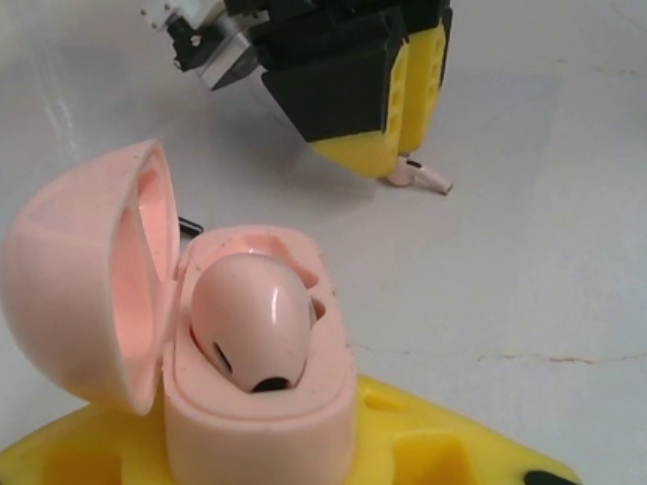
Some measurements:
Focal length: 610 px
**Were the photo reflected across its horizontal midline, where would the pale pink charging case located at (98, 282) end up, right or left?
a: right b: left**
b: left

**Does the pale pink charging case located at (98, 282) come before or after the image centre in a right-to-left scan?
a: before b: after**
b: after

